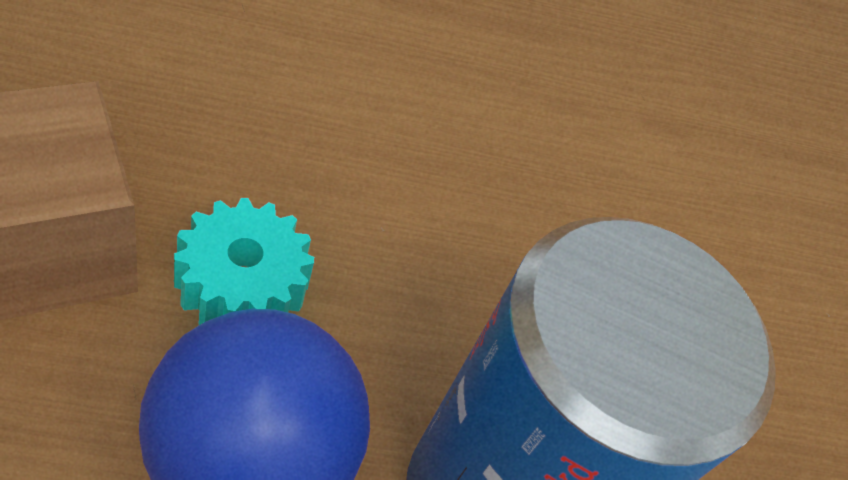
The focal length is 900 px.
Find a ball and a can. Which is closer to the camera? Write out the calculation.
Ball: at (255, 403), depth ≈ 23.4 cm
Can: at (606, 366), depth ≈ 19.7 cm
Comparison: 19.7 < 23.4
Answer: can
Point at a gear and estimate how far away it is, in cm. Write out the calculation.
Position in the image: (245, 247)
Edges: (174, 267), (308, 249)
Apparent span = √((308 - 174)² + (267 - 249)²) = 135 px
True span ≈ 4.8 cm
Depth = focal length · true span / apparent span = 900 · 4.8 / 135 = 32.0 cm
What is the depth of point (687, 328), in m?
0.209
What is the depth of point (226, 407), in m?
0.233
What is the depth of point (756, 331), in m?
0.213
